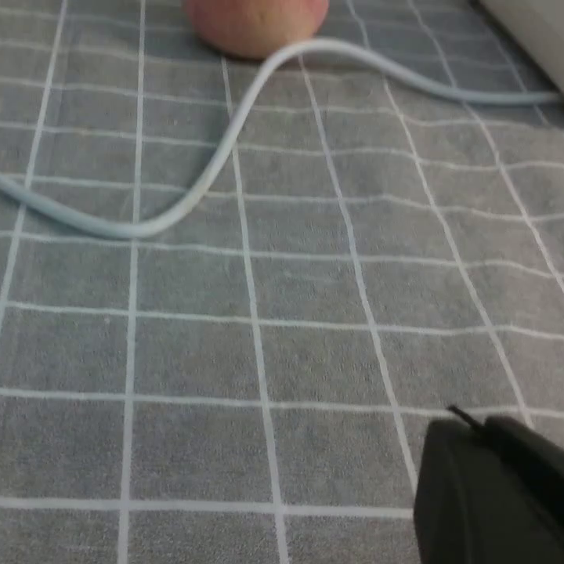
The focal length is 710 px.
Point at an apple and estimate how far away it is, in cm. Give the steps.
Position in the image: (249, 28)
Endpoints: (195, 29), (316, 29)
Size in pixels = 316 − 195 = 121 px
Physical size ≈ 6.8 cm
Depth = focal length × physical size / size in pixels = 710 × 6.8 / 121 = 39.9 cm
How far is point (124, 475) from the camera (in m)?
0.210
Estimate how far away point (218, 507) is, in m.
0.208
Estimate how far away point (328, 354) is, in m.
0.261
